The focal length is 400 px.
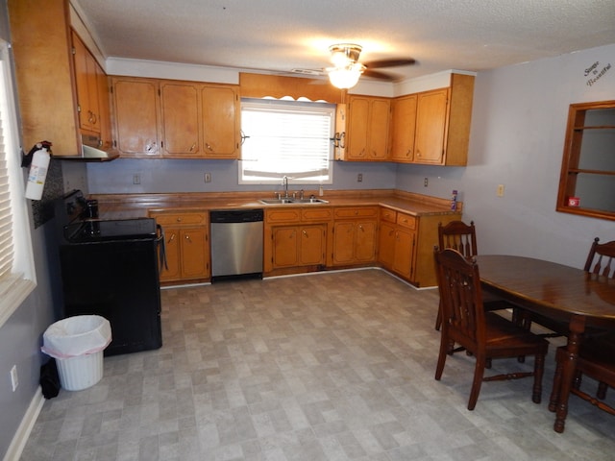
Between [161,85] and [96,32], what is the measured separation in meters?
1.12

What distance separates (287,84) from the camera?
15.7ft

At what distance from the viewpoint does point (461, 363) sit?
298cm

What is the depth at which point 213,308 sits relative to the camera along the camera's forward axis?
3.87 metres

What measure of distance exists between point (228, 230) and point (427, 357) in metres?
2.49

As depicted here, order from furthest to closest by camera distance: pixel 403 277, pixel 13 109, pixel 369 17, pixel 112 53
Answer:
pixel 403 277
pixel 112 53
pixel 369 17
pixel 13 109

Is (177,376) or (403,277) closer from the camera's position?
(177,376)

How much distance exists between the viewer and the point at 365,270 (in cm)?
520

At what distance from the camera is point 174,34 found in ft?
10.4

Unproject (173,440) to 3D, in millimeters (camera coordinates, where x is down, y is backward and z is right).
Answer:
(1119, -2131, -715)

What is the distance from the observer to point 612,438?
2225mm

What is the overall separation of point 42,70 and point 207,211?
222cm

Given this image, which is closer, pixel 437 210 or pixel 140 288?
pixel 140 288

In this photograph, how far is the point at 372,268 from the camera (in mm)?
5258

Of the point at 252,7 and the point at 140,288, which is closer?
the point at 252,7

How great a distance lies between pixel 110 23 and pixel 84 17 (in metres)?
0.20

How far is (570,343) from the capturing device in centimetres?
220

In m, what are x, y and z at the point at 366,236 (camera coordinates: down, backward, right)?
(0.08, -5.12, 0.76)

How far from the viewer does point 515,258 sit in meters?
3.14

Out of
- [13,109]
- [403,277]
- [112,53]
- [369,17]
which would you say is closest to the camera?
[13,109]

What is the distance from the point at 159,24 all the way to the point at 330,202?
109 inches

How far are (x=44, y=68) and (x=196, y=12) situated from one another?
0.99 metres

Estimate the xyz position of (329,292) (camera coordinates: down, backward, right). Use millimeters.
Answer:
(679, -4379, 237)
